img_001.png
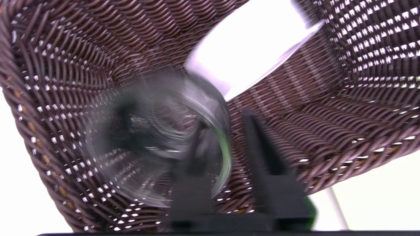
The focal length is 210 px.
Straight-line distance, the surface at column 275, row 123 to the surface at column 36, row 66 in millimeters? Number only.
214
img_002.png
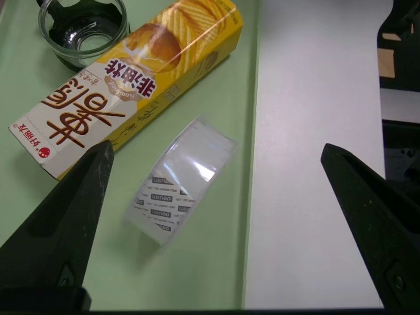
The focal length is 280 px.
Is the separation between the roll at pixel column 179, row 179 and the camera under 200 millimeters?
Yep.
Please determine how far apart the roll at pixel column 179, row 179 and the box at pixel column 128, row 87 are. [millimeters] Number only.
97
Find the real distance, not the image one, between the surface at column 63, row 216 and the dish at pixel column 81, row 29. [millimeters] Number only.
263
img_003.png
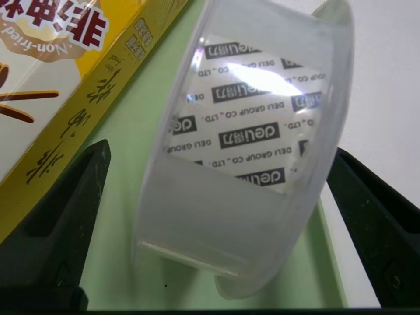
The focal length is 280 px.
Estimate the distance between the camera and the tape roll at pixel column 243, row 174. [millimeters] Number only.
71
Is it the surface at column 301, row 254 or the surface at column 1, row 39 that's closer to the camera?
surface at column 1, row 39
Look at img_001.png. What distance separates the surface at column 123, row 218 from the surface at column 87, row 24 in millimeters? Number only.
162
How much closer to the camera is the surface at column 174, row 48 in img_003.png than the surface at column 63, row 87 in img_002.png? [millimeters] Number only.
41
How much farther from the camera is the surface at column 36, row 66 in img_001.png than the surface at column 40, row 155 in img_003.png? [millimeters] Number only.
48
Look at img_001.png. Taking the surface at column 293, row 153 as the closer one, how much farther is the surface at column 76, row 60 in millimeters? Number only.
28
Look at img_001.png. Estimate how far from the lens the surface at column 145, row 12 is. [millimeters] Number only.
190
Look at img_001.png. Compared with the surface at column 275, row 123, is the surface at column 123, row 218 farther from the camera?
Nope.
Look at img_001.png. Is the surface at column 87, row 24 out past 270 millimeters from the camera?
Nope.
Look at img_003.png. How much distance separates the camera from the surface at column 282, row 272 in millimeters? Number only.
149
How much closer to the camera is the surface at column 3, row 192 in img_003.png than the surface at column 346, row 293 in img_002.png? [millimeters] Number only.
162
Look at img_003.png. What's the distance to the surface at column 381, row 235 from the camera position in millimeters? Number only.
86
